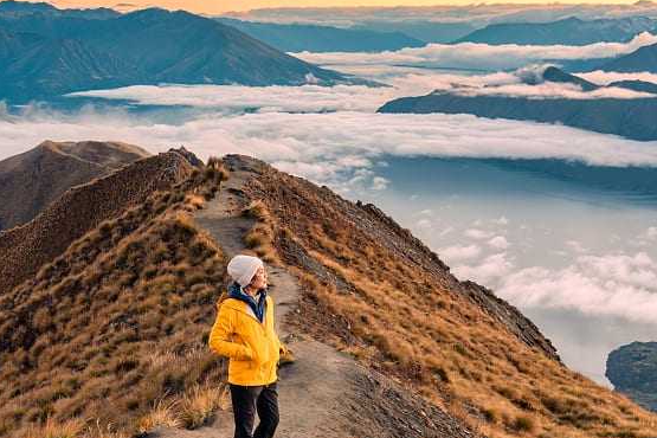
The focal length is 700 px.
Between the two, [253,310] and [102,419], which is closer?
[253,310]

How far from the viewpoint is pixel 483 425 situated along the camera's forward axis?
61.8ft

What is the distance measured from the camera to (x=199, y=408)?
48.1 ft

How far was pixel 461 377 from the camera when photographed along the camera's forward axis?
74.1 feet

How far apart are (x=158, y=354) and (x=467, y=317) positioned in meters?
19.6

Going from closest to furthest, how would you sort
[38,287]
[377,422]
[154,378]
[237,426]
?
[237,426] → [377,422] → [154,378] → [38,287]

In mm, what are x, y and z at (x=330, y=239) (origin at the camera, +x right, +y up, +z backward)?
(55, -1119, -37957)

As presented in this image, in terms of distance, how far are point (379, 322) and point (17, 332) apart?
14752mm

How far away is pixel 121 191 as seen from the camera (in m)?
52.8

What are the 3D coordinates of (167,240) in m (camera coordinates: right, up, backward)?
(-6.70, -0.94, -28.86)

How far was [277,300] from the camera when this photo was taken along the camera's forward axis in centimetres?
2267

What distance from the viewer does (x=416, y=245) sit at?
52949 millimetres

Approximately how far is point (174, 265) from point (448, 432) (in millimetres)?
13588

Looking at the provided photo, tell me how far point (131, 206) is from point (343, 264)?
15.7 meters

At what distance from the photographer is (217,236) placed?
1153 inches

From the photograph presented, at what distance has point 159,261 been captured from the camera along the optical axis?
27.4 m

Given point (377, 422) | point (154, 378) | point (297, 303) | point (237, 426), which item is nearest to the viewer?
point (237, 426)

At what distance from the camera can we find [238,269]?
9404 millimetres

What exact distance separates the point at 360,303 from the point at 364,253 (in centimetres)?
1268

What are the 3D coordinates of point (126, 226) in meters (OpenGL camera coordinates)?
(-10.68, -0.46, -36.38)

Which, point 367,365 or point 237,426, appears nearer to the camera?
point 237,426

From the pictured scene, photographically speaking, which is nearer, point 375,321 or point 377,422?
point 377,422

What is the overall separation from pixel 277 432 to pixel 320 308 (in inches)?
372
